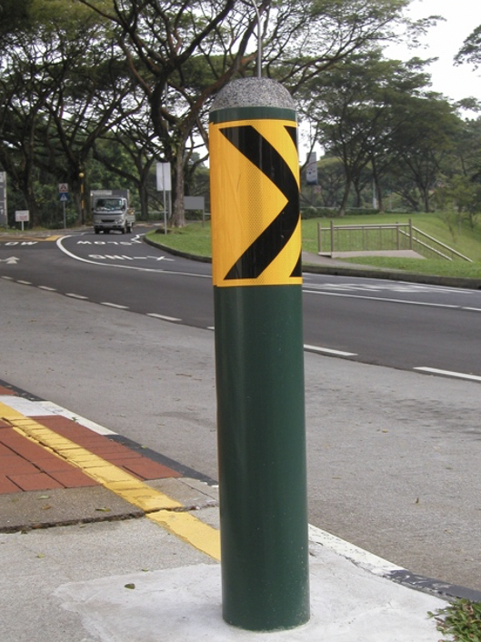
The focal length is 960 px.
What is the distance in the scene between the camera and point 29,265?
24.5 m

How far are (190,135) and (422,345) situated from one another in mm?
46717

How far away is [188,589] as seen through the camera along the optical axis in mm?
3224

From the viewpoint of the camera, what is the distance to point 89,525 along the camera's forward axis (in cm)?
407

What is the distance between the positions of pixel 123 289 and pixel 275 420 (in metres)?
15.7

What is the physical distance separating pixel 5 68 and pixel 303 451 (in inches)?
2044

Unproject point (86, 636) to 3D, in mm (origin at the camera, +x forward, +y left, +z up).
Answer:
(2858, 459, -941)

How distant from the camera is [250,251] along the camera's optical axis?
2765mm

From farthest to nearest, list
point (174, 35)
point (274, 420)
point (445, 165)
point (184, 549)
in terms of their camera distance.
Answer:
point (445, 165)
point (174, 35)
point (184, 549)
point (274, 420)

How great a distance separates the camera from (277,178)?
2.79 metres

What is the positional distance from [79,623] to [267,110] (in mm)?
1652

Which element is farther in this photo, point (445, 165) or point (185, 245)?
point (445, 165)

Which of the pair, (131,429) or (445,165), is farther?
(445,165)

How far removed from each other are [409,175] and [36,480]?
76014 millimetres

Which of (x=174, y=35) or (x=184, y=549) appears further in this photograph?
(x=174, y=35)

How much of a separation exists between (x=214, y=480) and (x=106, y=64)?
167 feet

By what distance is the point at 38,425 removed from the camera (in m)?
6.10

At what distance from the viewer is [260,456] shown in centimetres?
277

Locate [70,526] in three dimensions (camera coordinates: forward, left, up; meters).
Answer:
(4.05, 0.72, -0.87)

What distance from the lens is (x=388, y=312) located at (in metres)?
14.3

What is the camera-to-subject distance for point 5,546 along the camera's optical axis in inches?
148

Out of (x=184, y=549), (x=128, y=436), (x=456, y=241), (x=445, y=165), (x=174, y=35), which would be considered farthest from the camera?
(x=445, y=165)

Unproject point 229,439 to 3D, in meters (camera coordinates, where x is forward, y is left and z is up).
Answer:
(2.81, 0.03, -0.35)
